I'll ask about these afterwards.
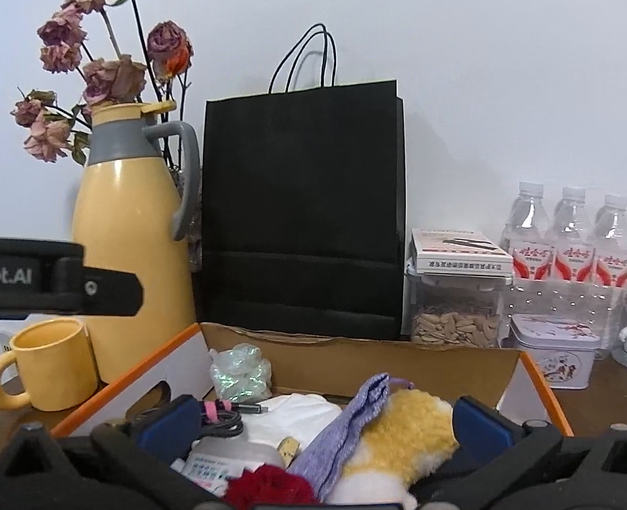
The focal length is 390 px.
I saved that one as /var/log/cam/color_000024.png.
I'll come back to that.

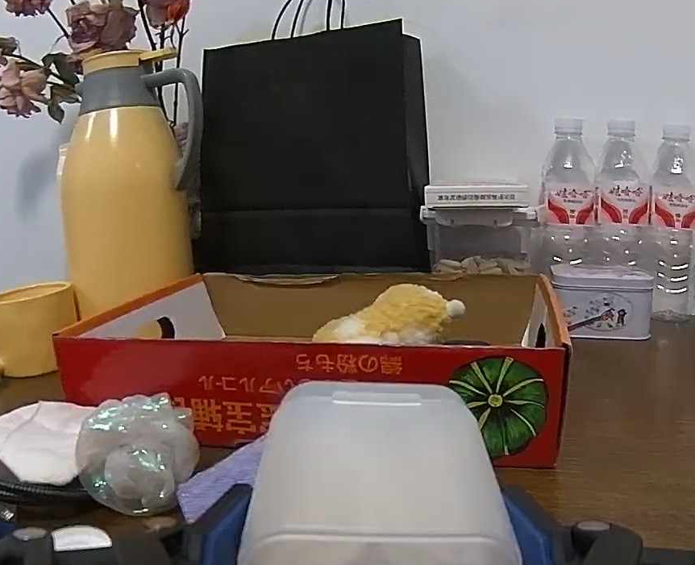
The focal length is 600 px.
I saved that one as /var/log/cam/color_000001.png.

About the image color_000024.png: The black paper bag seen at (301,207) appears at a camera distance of 45.0 centimetres.
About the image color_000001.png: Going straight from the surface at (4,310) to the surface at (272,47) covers 40.0 centimetres.
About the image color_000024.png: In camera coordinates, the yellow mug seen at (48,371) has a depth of 32.1 centimetres.
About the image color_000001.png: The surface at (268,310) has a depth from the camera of 57.3 centimetres.
